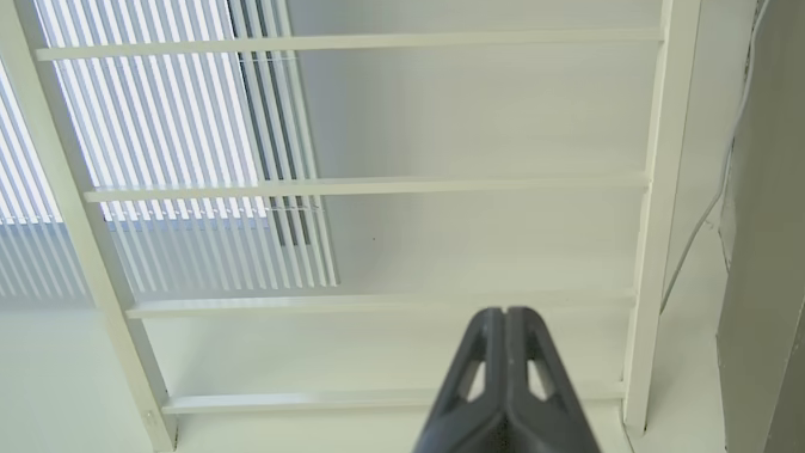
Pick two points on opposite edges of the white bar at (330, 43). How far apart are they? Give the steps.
Physical size ≈ 84.5 cm
Edge pixels: (35, 53), (660, 32)
Apparent size = √((660 − 35)² + (53 − 32)²) = 625 px
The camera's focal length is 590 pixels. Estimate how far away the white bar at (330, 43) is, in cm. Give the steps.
Distance from the camera = focal length × physical size / apparent size = 590 × 84.5 / 625 = 79.8 cm
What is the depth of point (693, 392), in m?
1.107
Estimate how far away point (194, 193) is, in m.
0.885
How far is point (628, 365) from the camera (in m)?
1.030
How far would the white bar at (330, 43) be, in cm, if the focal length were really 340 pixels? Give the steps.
Distance from the camera = focal length × physical size / apparent size = 340 × 84.5 / 625 = 46.0 cm
